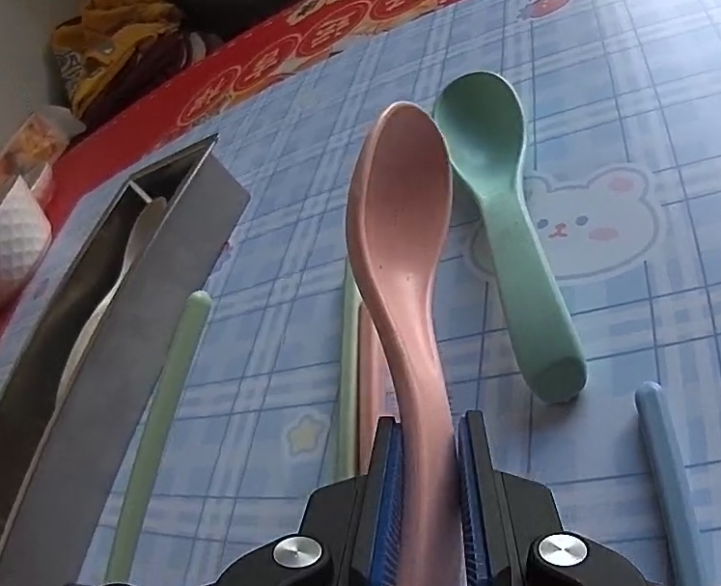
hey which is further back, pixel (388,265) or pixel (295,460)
pixel (295,460)
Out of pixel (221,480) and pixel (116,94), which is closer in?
pixel (221,480)
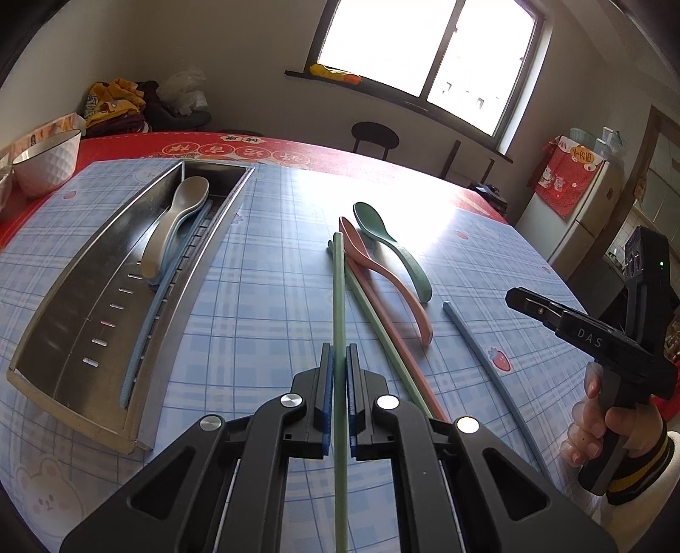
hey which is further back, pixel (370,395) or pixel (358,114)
pixel (358,114)
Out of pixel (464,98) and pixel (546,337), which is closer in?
pixel (546,337)
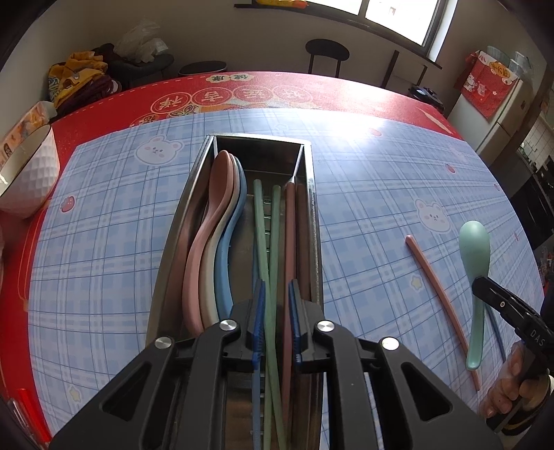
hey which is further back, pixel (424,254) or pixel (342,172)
pixel (342,172)
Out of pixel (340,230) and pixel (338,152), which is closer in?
pixel (340,230)
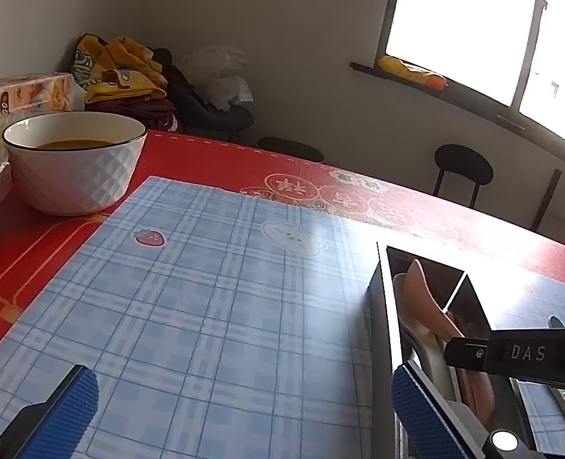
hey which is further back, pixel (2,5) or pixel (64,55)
pixel (64,55)
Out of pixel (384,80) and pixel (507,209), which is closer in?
pixel (384,80)
